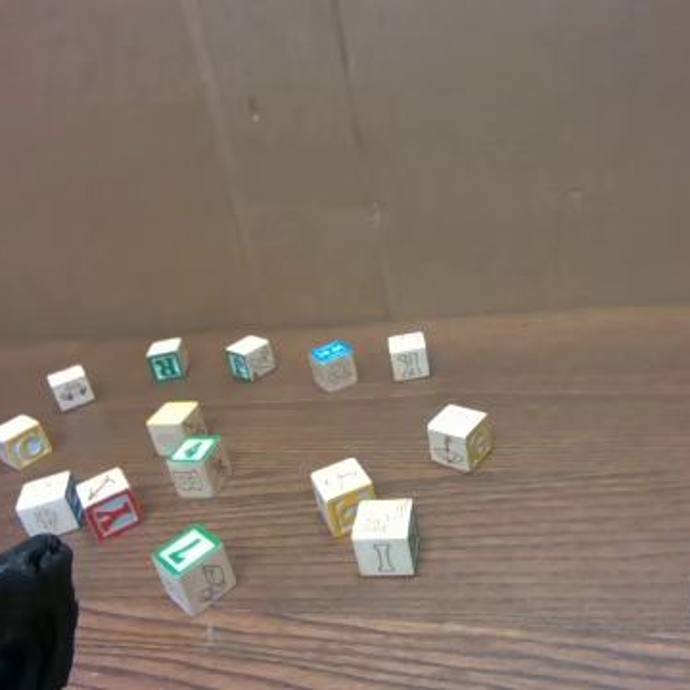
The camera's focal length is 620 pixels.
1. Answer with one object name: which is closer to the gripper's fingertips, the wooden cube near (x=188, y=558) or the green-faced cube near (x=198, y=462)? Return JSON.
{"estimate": "wooden cube"}
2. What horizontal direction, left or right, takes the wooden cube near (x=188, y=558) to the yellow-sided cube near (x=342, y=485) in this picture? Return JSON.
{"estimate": "right"}
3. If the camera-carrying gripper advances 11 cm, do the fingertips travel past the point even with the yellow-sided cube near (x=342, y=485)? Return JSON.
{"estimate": false}
